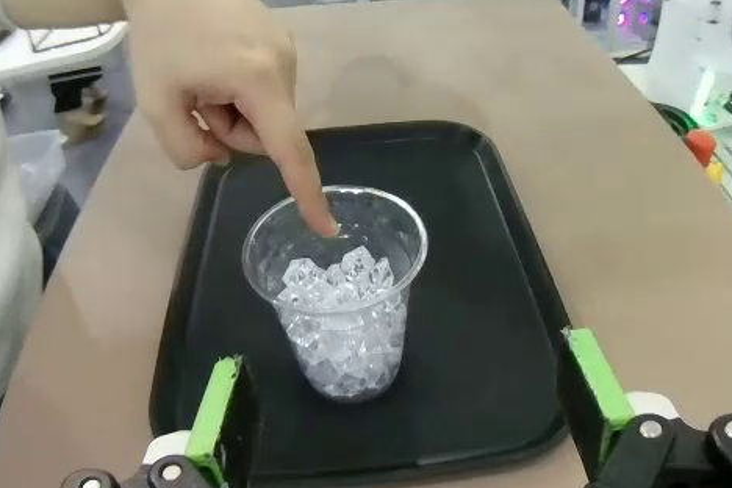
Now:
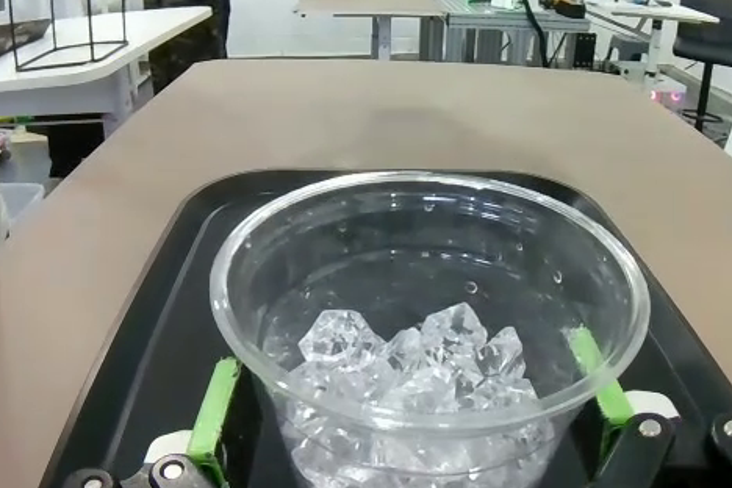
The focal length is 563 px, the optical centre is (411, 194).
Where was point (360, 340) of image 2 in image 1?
[312, 272]
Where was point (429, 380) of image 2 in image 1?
[344, 289]
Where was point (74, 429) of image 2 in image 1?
[166, 333]
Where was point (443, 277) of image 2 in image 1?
[351, 236]
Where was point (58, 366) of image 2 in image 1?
[143, 298]
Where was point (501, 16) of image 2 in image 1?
out of view
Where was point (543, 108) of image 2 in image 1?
[476, 46]
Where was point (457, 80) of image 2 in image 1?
[408, 21]
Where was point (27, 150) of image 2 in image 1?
[27, 88]
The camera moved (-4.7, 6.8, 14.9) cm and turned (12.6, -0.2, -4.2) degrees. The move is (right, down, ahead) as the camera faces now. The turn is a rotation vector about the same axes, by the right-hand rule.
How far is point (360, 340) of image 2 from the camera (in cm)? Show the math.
Match in image 1: (312, 272)
Lens distortion: small
Without the rotation = (312, 272) rotated by (-12.6, 0.2, 4.2) degrees = (298, 396)
Shift in x = 298 - 360 = -62 px
Pixels from centre = 298 - 411 = -113 px
Depth = (focal length * move right - pixels from centre * move ahead) / shift = (563 * (-4.7) - (-113) * 14.9) / (-62) = (-2646.1 - (-1683.7)) / (-62) = -962.4 / (-62) = 15.5 cm
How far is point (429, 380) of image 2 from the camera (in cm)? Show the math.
Match in image 1: (344, 289)
Lens distortion: small
Without the rotation = (344, 289) rotated by (-12.6, 0.2, 4.2) degrees = (330, 418)
Shift in x = 330 - 429 = -99 px
Pixels from centre = 330 - 411 = -81 px
Depth = (focal length * move right - pixels from centre * move ahead) / shift = (563 * (-4.7) - (-81) * 14.9) / (-99) = (-2646.1 - (-1206.9)) / (-99) = -1439.2 / (-99) = 14.5 cm
